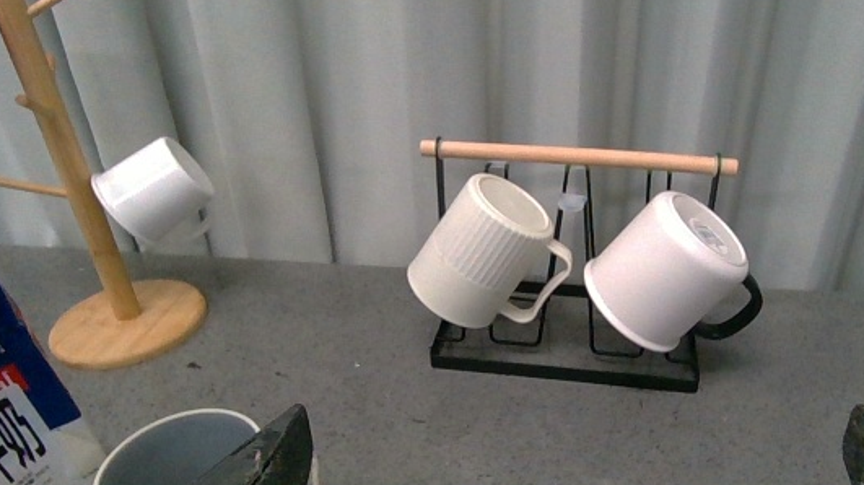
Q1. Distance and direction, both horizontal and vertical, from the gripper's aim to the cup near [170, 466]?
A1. left by 20.7 cm, down by 21.2 cm

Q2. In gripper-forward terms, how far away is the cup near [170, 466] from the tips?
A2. 19.1 cm

